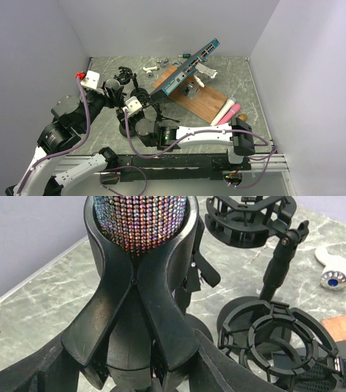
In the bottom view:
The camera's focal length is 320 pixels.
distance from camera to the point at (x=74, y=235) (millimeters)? Looks like 640 millimeters.
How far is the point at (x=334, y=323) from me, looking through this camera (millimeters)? 500 millimeters, roughly.
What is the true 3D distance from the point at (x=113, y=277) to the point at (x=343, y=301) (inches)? roughly 20 inches
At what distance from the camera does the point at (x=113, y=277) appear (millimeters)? Close to 122 millimeters.
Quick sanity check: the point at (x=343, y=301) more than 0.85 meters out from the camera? No
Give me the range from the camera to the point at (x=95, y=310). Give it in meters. About 0.12 meters.
